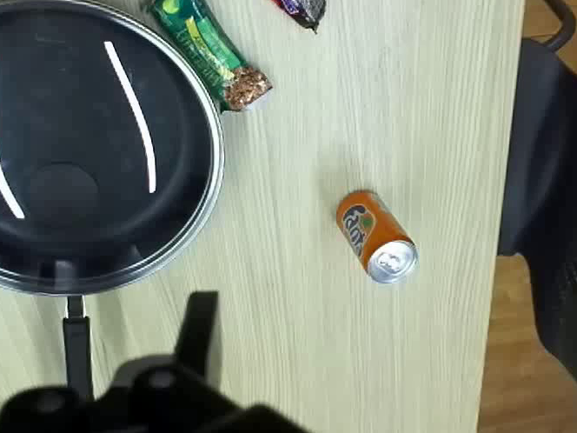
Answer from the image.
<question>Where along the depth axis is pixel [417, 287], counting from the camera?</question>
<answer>roughly 81.2 cm</answer>
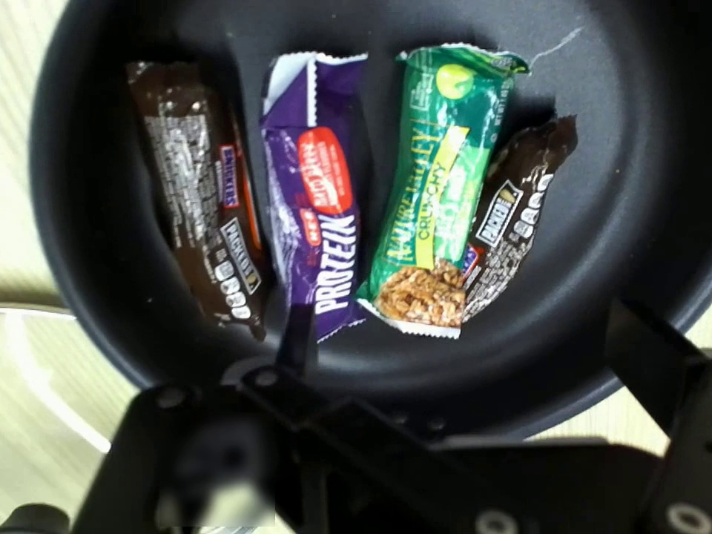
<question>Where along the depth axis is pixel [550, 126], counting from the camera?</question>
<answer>roughly 23.1 cm</answer>
